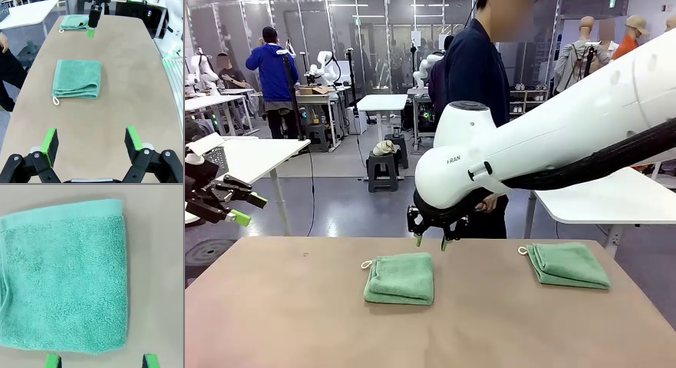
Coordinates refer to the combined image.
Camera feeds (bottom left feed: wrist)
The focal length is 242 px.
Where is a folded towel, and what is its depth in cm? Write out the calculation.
Location: (60, 294)
Edges: (49, 206), (66, 351)
Apparent span = sqrt((66 - 49)^2 + (351 - 206)^2) = 146 px
True span: about 18.4 cm
Depth = focal length * true span / apparent span = 242 * 18.4 / 146 = 30.5 cm
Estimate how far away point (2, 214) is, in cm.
30.5
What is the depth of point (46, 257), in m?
0.297
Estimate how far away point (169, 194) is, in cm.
25.7
